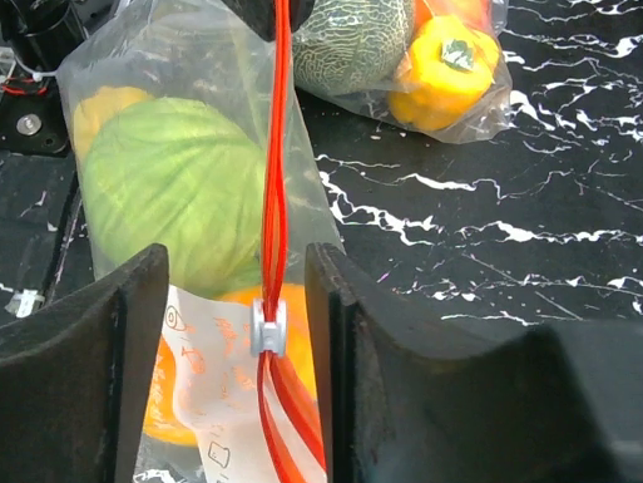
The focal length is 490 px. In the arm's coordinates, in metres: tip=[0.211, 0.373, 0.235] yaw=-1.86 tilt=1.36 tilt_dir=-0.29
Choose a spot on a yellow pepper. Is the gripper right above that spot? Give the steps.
Yellow pepper: pixel (445, 72)
Going straight down, the gripper lands at: (239, 300)
Gap right in the picture ~ 0.142 m
Gap up in the picture ~ 0.182 m
Picture right, in the arm's axes = (cos(yaw), sin(yaw)) = (cos(-1.86), sin(-1.86)) = (-0.285, -0.958)
Picture up, in the arm's axes = (-sin(yaw), cos(yaw)) = (0.958, -0.285)
Move = gap right * picture right + gap up * picture up = 0.142 * (-0.285, -0.958) + 0.182 * (0.958, -0.285) = (0.134, -0.188) m
Goal = tip + move = (0.211, 0.373) + (0.134, -0.188) = (0.345, 0.185) m
Distance to move = sqrt(0.134**2 + (-0.188)**2) = 0.231 m
Lined up (within 0.02 m)? 0.231 >= 0.02, so no
